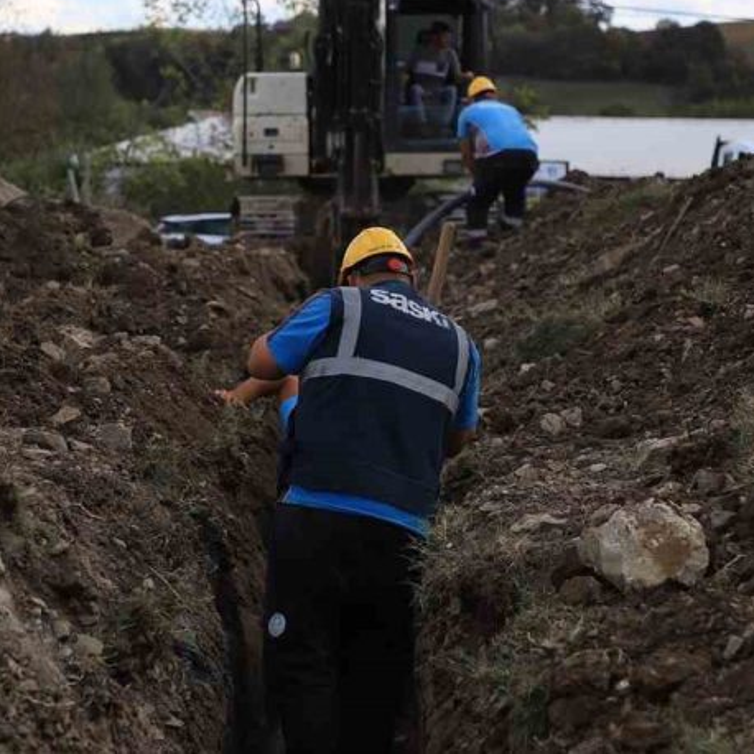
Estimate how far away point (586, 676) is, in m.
6.383
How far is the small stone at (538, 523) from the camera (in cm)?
817.2
